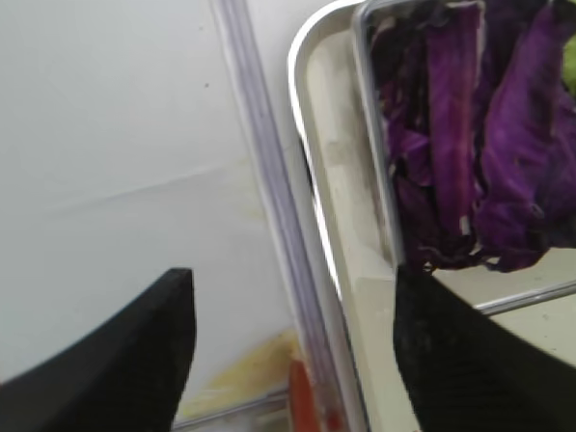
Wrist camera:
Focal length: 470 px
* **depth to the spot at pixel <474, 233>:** 209 millimetres.
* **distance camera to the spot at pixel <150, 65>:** 212 millimetres.
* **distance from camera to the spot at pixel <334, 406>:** 266 millimetres.
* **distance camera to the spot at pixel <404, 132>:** 198 millimetres.
